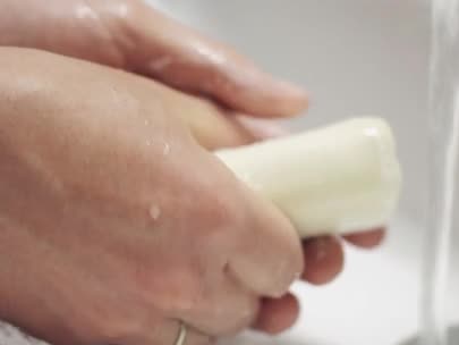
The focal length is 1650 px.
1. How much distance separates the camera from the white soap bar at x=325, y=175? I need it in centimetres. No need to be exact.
55 centimetres.
